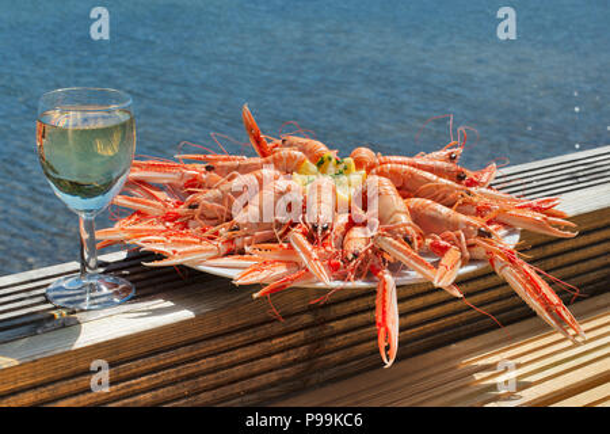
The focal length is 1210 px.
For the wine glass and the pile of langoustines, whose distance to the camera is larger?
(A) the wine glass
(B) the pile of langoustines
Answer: B
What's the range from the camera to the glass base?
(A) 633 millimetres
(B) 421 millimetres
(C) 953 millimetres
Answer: C
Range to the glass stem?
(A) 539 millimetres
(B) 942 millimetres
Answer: B
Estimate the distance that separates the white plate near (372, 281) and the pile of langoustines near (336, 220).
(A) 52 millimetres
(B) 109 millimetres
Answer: B
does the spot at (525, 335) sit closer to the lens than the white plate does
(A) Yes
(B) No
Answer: B
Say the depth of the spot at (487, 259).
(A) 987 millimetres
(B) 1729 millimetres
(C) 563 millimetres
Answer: A
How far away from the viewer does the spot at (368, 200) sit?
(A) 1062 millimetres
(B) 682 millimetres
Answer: A
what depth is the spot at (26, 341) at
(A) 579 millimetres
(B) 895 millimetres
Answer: B
